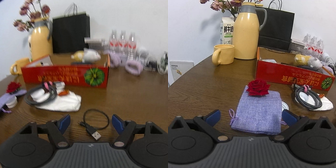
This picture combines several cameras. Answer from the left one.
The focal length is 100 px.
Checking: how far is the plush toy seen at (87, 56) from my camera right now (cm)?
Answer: 32 cm
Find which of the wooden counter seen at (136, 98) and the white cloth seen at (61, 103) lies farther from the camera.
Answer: the wooden counter
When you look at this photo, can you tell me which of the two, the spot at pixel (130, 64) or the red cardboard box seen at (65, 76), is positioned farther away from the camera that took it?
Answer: the spot at pixel (130, 64)
